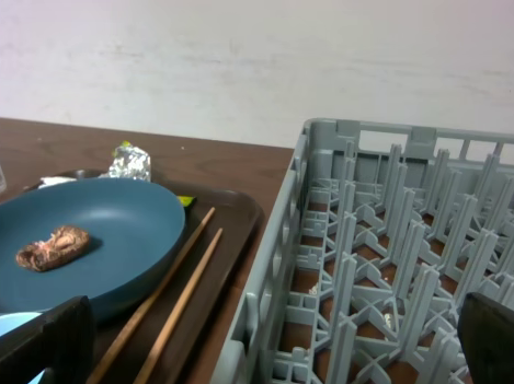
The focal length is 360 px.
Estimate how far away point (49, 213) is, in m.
0.384
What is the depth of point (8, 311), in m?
0.292
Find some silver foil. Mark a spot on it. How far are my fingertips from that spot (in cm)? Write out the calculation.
Where the fingertips would meet: at (277, 325), depth ≈ 9.5 cm
Silver foil: at (129, 165), depth ≈ 47.4 cm
Forward = object depth − fingertip depth = 47.4 − 9.5 = 37.9 cm
Right of the fingertips ≈ -19.8 cm
Down from the fingertips ≈ -7.5 cm
Total distance = √(forward² + right² + down²) = √(37.9² + (-19.8)² + (-7.5)²) = 43.4 cm
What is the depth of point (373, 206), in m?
0.432
